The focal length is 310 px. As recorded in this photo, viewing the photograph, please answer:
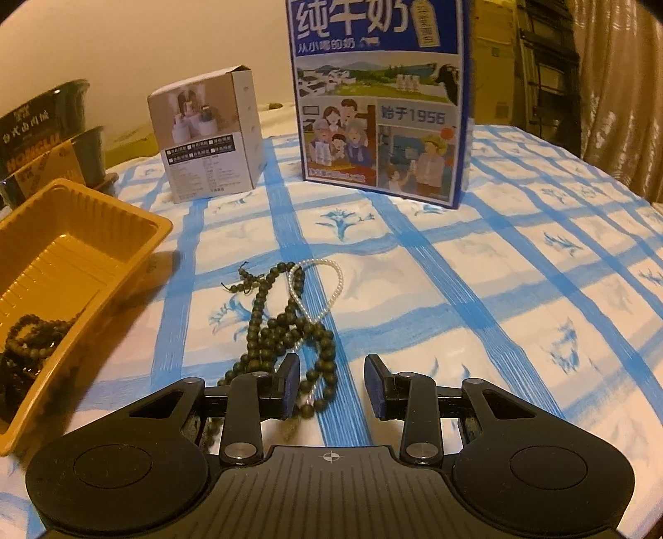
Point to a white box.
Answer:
(207, 137)

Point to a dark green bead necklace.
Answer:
(286, 328)

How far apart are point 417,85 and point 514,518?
14.23 inches

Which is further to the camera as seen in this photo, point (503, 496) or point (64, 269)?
point (64, 269)

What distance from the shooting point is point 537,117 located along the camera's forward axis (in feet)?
3.390

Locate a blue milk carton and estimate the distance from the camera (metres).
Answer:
(381, 100), 0.310 metres

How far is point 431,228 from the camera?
0.313 meters

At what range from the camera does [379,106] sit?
1.038 ft

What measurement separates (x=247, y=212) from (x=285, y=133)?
1.450 feet

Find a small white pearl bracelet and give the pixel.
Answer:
(332, 286)

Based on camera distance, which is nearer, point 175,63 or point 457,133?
point 457,133

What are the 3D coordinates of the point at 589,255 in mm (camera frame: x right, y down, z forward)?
(294, -35, 260)

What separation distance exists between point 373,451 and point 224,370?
16.2 centimetres

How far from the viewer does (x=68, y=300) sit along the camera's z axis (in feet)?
0.795

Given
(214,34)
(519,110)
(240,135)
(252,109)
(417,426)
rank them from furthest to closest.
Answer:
(519,110)
(214,34)
(252,109)
(240,135)
(417,426)

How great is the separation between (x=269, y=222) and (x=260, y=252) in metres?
0.059

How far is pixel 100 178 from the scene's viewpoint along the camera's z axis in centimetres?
35.5

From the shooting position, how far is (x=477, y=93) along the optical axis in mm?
667

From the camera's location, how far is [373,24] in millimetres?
250

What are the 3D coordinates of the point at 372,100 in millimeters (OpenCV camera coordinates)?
(50, -218, 317)

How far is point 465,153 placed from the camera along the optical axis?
30.2cm
